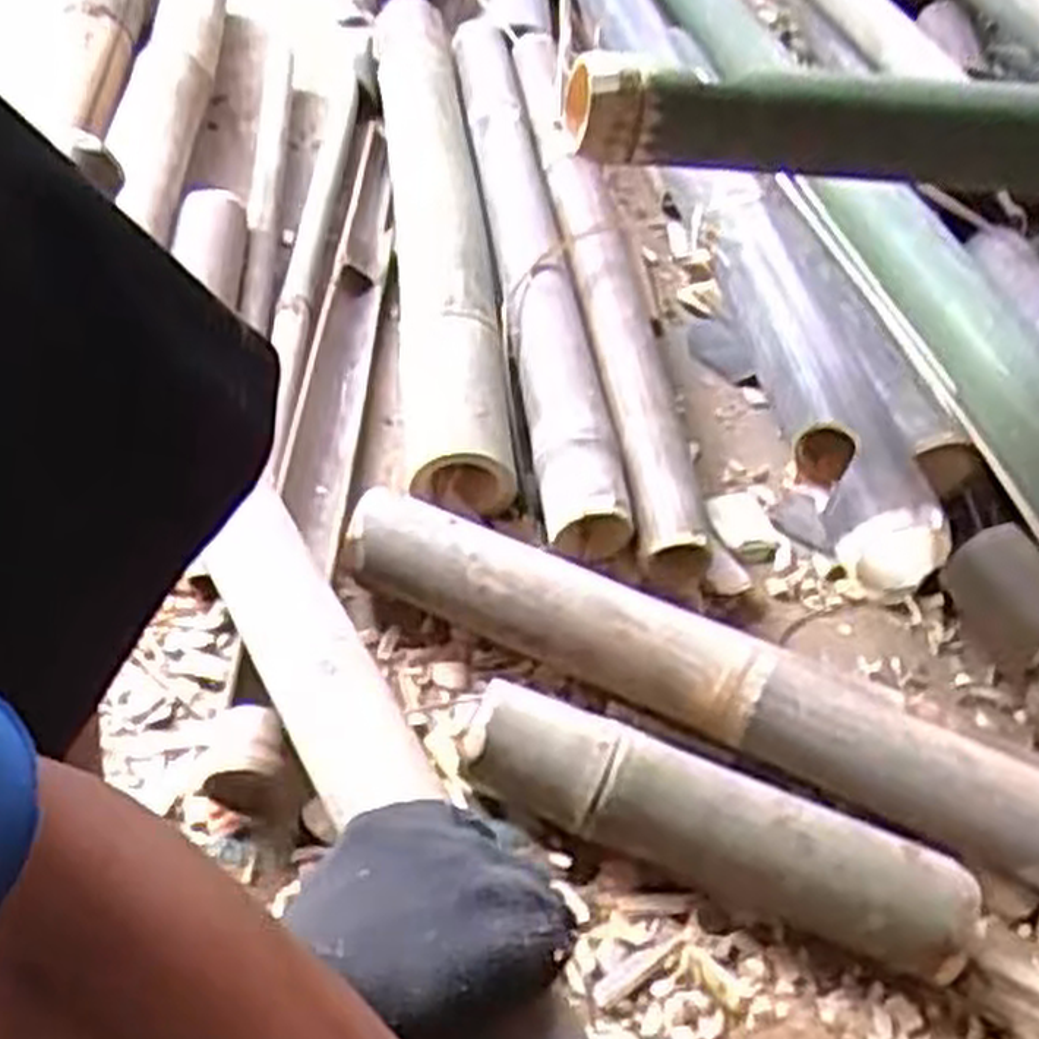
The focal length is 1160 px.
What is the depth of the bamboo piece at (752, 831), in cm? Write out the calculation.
Edges: (468, 731), (975, 938)
Actual size ≈ 28.8 cm
Size in pixels = √((975 - 468)² + (938 - 731)²) = 548 px
Distance from the camera = focal length · actual size / size in pixels = 1160 · 28.8 / 548 = 61.0 cm
